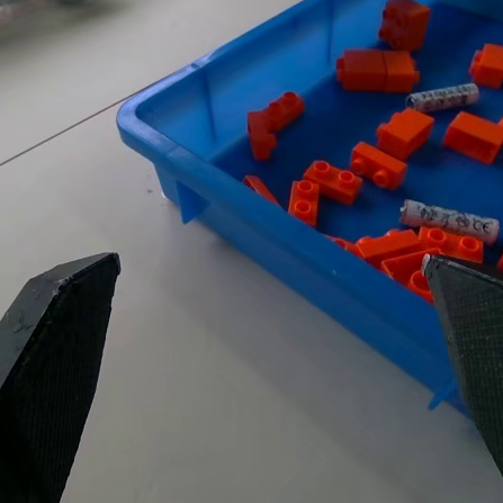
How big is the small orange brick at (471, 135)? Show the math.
Physical size ≈ 3.0 cm
Opposite edges: (449, 126), (500, 147)
Size in pixels = √((500 − 449)² + (147 − 126)²) = 55 px
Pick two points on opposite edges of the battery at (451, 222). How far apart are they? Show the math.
Physical size ≈ 4.6 cm
Opposite edges: (400, 211), (498, 233)
Size in pixels = √((498 − 400)² + (233 − 211)²) = 100 px
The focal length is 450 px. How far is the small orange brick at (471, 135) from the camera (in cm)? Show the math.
Depth = focal length × physical size ÷ size in pixels = 450 × 3.0 ÷ 55 = 24.5 cm
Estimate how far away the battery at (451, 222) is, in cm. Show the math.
Depth = focal length × physical size ÷ size in pixels = 450 × 4.6 ÷ 100 = 20.7 cm
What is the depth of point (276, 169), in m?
0.258
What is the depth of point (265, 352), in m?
0.193
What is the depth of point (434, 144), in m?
0.267
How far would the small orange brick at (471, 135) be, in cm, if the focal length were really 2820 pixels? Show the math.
Depth = focal length × physical size ÷ size in pixels = 2820 × 3.0 ÷ 55 = 153.8 cm
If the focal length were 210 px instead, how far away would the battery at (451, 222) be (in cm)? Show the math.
Depth = focal length × physical size ÷ size in pixels = 210 × 4.6 ÷ 100 = 9.7 cm
